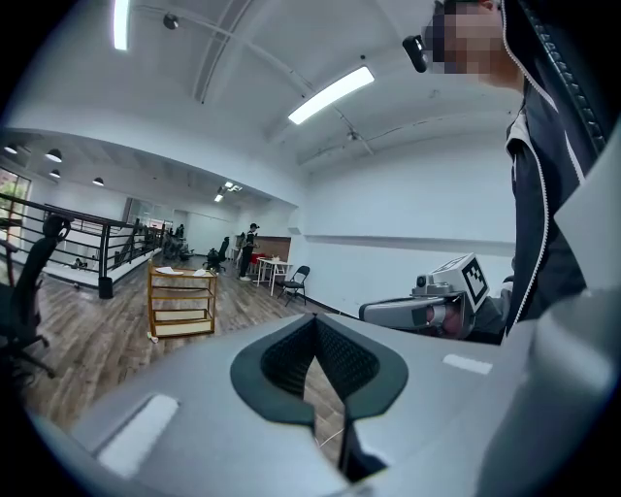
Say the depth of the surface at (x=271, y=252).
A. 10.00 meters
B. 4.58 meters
B
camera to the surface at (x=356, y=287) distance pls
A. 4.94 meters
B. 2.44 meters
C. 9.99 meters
B
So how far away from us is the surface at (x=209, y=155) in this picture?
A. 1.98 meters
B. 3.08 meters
A
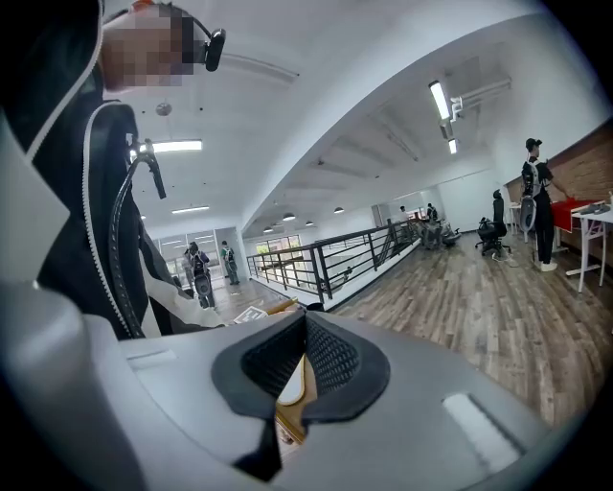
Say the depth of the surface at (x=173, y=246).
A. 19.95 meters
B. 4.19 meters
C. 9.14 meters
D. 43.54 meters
B
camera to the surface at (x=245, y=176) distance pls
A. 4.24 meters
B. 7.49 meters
A
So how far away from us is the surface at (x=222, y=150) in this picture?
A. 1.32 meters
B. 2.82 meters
B
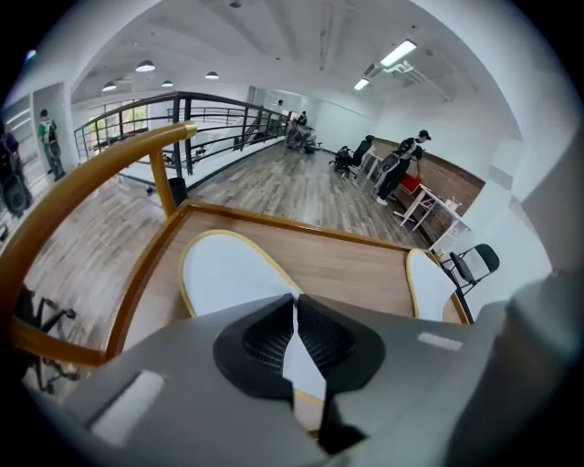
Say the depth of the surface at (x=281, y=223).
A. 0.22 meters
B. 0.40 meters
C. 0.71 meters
A
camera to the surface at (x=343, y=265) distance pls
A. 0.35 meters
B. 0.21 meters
B
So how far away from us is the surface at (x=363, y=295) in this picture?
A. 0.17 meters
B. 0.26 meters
A
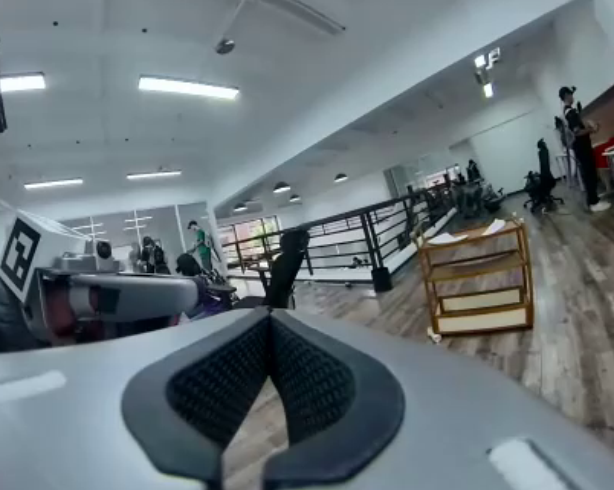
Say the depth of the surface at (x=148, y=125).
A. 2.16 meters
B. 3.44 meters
B
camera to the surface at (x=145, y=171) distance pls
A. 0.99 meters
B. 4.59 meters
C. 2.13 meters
B
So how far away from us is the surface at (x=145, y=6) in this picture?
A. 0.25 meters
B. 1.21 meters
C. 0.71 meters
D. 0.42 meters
B
